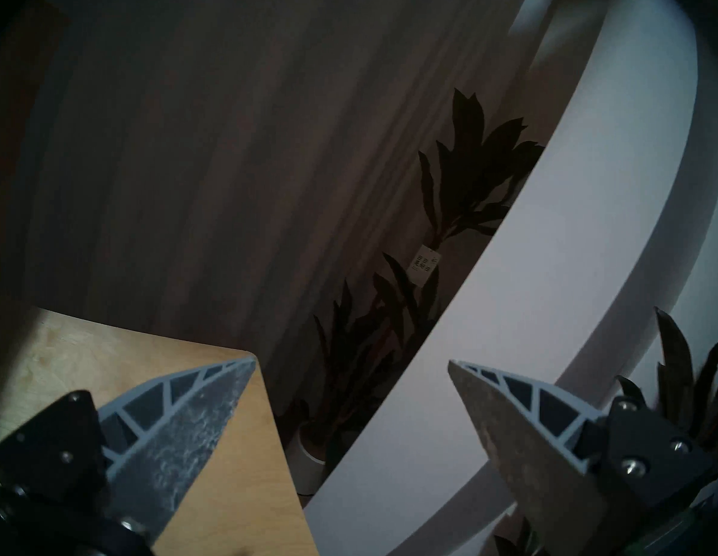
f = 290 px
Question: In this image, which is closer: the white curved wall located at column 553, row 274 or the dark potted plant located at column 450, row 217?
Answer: The white curved wall.

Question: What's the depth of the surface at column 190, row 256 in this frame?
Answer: 0.897 m.

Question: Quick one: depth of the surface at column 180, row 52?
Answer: 0.648 m.

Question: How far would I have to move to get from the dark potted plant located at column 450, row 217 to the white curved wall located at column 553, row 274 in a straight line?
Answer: 0.584 m.

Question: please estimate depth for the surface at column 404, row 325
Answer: 0.977 m.

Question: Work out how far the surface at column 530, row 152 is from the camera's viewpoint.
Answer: 0.847 m.

